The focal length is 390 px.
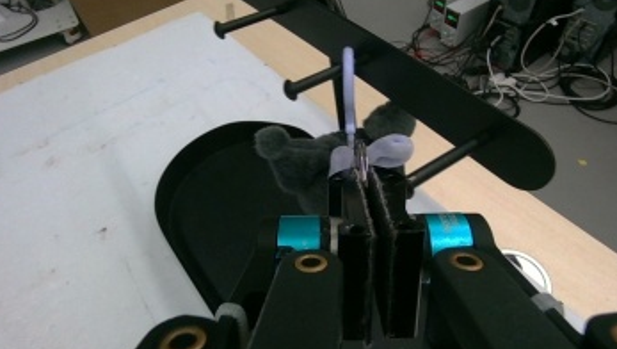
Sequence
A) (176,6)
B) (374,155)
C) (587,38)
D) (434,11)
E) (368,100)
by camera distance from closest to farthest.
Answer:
1. (374,155)
2. (368,100)
3. (176,6)
4. (587,38)
5. (434,11)

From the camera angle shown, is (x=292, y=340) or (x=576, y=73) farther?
(x=576, y=73)

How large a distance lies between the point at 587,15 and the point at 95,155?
150.3cm

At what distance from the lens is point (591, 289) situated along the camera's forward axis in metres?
0.291

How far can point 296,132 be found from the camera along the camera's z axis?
0.372 m

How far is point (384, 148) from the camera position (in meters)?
0.187

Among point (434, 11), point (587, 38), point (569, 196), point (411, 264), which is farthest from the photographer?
point (434, 11)

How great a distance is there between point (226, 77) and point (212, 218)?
0.210 meters

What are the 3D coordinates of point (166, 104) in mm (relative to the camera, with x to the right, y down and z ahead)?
(-167, -82, 463)

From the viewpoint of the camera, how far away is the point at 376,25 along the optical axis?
1.708 metres

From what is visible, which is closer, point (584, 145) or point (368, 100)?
point (368, 100)

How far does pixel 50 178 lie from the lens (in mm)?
405

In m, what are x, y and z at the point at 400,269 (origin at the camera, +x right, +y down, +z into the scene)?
(0.019, 0.020, 0.078)

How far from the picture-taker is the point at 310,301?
60 millimetres

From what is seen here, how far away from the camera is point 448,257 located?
0.226ft

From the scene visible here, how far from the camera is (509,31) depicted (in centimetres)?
131.9

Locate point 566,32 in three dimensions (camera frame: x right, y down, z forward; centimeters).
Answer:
(90.5, -49.6, 132.7)

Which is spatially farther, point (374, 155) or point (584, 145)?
point (584, 145)

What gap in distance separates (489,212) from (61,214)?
0.402 metres

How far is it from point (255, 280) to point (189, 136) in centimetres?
37.3

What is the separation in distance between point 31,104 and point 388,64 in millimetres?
504

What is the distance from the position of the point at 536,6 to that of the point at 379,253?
143.1cm

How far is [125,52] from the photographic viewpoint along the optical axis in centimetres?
54.7
